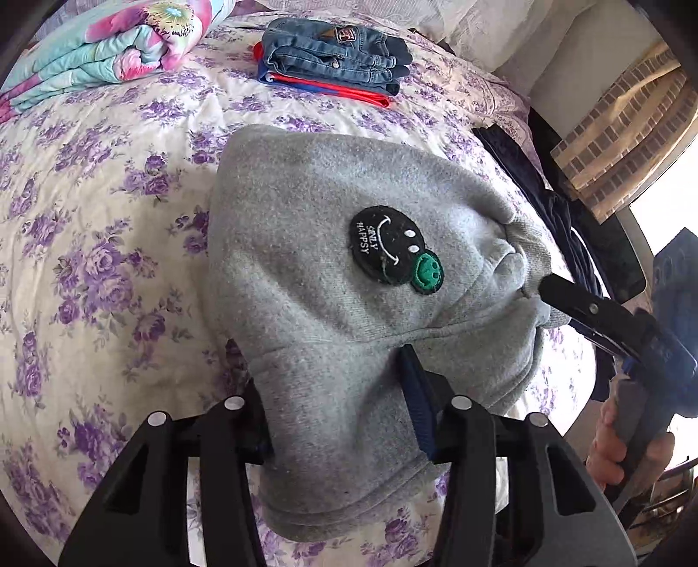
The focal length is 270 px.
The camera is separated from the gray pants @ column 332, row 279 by 9.8 cm.
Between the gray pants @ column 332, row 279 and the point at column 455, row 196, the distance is 9.7 cm.
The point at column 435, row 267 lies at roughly 11.1 cm from the camera.
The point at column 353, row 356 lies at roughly 9.6 cm from the camera.
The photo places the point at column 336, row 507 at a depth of 7.0 cm.
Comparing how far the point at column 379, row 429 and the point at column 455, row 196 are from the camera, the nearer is the point at column 379, row 429.
